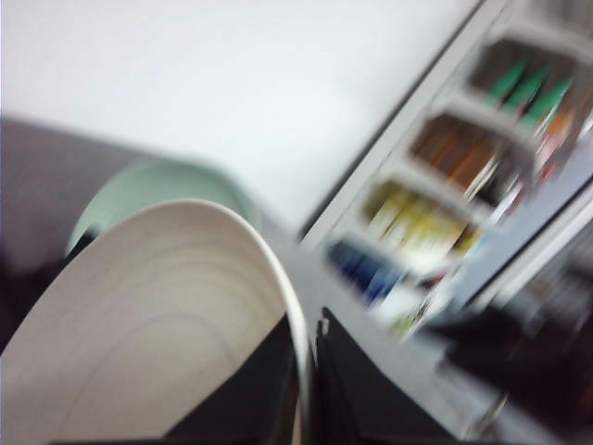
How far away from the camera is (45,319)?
0.192 metres

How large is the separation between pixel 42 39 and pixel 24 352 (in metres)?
0.587

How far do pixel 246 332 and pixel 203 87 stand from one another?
31.77 inches

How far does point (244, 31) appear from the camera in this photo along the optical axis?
2.776 feet

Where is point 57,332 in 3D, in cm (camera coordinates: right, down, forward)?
(-11.2, 4.9, 18.9)

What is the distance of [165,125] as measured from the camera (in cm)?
86.8

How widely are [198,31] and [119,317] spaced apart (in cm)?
71.8

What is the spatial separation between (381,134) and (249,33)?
0.839m

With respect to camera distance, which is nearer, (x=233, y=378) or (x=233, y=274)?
(x=233, y=378)

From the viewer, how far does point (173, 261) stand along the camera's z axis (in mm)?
177

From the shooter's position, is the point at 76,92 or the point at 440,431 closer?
the point at 440,431

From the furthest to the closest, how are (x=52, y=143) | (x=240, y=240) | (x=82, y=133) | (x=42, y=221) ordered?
(x=82, y=133) → (x=52, y=143) → (x=42, y=221) → (x=240, y=240)

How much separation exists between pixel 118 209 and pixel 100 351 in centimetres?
32.0

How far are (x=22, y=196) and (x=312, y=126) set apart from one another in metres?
0.833

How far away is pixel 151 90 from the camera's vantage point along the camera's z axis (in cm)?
79.0

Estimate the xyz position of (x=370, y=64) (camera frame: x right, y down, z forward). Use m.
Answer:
(0.177, -0.454, 1.216)

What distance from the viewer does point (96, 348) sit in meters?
0.184

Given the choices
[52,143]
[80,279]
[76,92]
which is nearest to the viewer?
[80,279]

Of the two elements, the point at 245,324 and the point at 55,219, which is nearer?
the point at 245,324

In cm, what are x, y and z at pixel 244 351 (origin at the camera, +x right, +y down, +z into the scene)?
(-2.3, 4.7, 15.2)

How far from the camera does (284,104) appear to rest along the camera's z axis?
1080 millimetres

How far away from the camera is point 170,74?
2.616ft

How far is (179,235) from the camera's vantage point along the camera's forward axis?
17.2 centimetres
